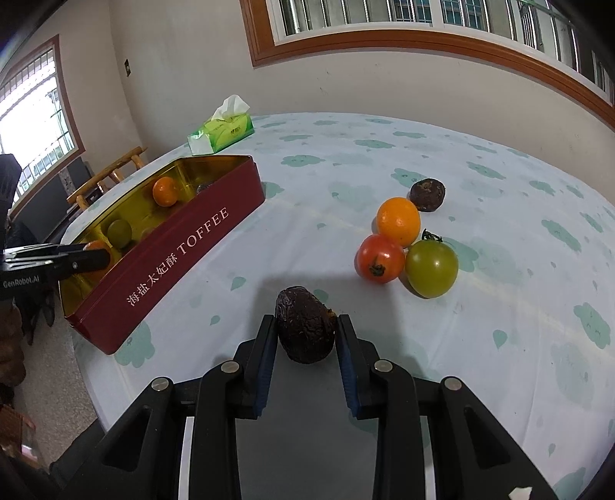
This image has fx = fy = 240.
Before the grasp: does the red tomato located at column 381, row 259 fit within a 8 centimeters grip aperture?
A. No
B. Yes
B
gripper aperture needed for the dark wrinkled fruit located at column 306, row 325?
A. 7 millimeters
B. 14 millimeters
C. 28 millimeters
C
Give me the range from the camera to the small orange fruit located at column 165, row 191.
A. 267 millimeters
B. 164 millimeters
A
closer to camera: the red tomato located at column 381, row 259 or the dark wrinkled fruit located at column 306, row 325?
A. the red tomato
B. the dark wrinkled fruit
B
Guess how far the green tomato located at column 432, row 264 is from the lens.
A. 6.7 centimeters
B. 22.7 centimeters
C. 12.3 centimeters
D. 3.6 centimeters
C
